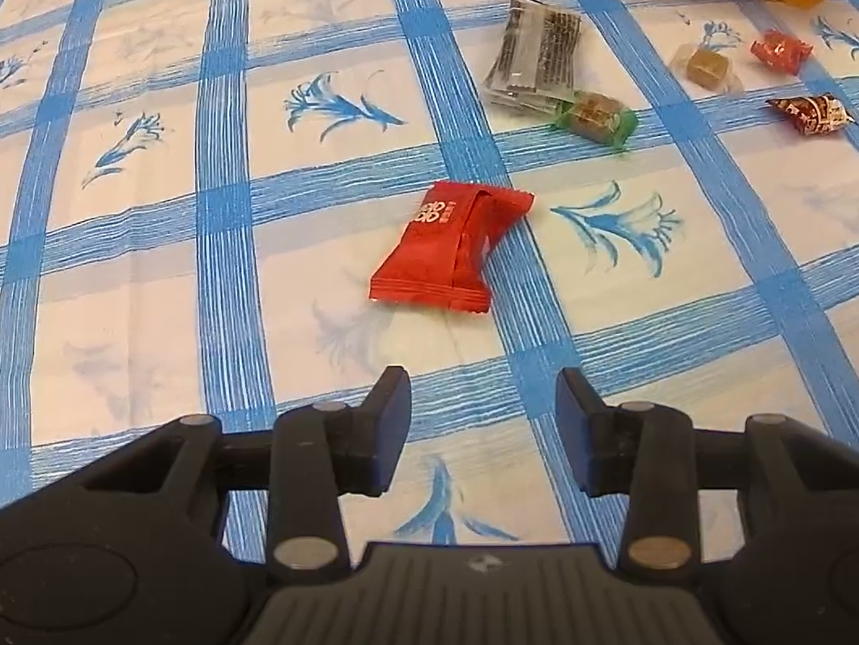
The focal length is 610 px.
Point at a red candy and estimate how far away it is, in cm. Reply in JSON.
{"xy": [434, 266], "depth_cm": 22.8}
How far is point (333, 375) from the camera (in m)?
0.223
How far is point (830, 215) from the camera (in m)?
0.276
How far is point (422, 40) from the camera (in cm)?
33.5
